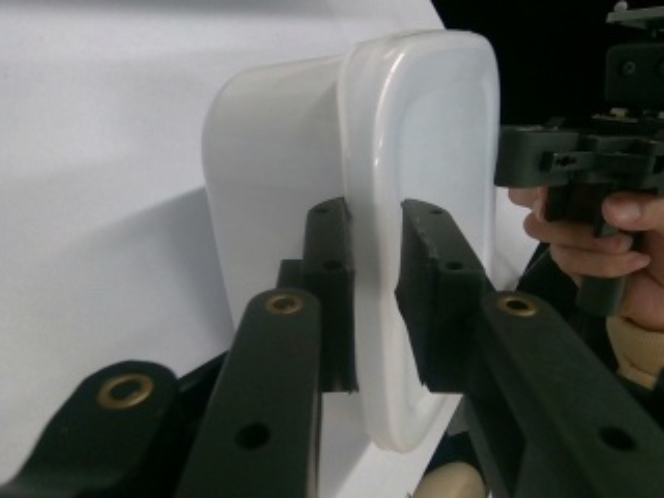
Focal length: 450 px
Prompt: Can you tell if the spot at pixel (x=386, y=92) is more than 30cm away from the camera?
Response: no

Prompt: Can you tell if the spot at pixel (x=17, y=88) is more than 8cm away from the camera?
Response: yes

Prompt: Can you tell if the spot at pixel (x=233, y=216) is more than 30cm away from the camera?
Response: no

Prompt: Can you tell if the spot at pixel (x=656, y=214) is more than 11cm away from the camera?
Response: yes

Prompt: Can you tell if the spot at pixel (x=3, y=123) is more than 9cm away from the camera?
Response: yes

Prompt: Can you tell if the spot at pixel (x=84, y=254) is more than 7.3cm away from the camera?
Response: yes

